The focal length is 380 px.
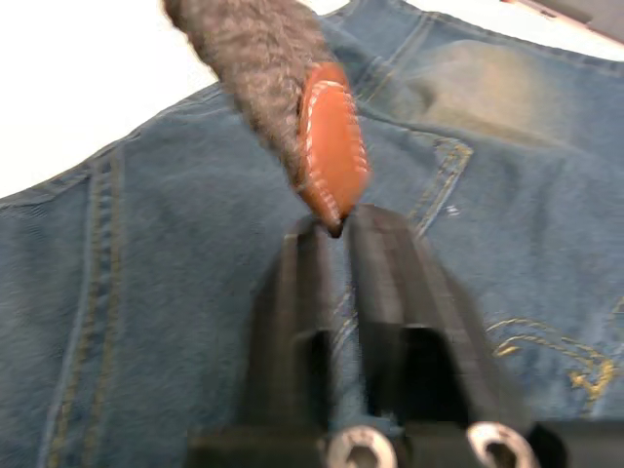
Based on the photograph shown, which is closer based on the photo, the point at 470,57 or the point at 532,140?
the point at 532,140

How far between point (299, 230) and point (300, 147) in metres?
0.019

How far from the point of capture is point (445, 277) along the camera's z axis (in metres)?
0.070

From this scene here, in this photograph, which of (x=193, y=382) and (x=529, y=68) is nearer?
(x=193, y=382)

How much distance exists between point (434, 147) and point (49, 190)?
0.196 metres

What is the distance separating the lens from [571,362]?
5.87 inches

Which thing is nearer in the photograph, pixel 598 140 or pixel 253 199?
pixel 253 199

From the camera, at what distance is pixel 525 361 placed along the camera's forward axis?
148 mm

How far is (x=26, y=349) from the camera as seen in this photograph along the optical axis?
0.133m

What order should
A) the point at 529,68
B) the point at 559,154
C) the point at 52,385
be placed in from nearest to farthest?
the point at 52,385
the point at 559,154
the point at 529,68

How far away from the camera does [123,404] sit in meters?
0.128

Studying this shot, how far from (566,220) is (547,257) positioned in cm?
2.7

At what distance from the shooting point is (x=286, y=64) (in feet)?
0.271

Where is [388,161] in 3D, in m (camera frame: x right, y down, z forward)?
(0.041, -0.036, 0.206)

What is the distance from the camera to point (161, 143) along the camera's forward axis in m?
0.199

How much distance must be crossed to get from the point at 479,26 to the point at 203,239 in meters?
0.301

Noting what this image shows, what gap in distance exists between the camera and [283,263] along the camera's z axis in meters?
0.077

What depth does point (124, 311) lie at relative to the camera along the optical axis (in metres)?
0.148

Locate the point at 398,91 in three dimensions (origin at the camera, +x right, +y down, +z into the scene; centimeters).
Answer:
(5.5, -8.9, 24.6)

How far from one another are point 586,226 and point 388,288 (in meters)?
0.172

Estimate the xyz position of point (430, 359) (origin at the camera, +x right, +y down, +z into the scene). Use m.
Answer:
(0.019, 0.021, 0.061)

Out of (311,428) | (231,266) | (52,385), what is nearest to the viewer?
(311,428)

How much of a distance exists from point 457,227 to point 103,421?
0.166 m
